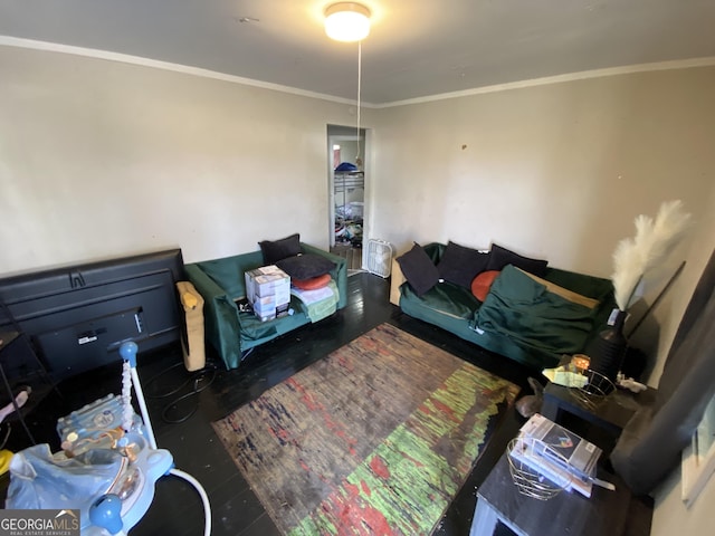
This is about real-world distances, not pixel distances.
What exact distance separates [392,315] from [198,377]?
6.27 ft

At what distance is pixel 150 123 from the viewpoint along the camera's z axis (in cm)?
216

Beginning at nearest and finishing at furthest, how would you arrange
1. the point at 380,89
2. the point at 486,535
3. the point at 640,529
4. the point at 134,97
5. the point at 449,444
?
the point at 640,529
the point at 486,535
the point at 449,444
the point at 134,97
the point at 380,89

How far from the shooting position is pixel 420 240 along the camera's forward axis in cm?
365

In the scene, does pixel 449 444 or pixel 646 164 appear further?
pixel 646 164

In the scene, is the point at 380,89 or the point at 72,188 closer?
the point at 72,188

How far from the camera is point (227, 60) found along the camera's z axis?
2037 mm

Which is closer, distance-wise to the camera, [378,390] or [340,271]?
[378,390]

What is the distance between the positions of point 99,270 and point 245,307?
1047 mm

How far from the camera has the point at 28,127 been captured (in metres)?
1.75

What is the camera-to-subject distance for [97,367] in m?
2.15

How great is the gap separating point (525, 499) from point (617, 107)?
2692 millimetres

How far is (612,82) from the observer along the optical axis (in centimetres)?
211

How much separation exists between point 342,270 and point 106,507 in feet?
7.54

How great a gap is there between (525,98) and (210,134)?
2.80 meters

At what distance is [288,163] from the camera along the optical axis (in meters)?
3.06

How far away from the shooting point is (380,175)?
12.8 ft

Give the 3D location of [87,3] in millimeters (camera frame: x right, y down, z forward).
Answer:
(-1195, -1171, 1254)

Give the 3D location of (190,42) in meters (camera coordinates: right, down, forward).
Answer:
(-1.00, -1.35, 1.70)

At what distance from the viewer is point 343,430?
180 centimetres

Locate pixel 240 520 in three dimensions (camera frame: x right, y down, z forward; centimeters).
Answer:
(-56, 120, 135)

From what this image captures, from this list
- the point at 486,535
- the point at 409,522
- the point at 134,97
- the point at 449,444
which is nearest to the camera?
the point at 486,535

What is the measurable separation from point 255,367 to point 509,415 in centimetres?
192
